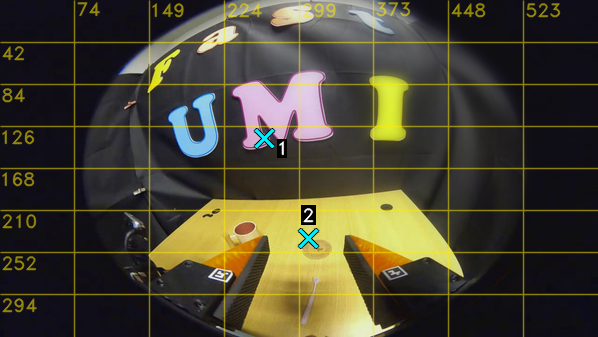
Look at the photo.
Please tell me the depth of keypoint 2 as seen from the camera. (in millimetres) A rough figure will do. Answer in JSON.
{"result_mm": 468}
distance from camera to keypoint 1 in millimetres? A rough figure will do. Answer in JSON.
{"result_mm": 556}
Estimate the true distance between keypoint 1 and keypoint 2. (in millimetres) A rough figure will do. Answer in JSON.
{"result_mm": 439}
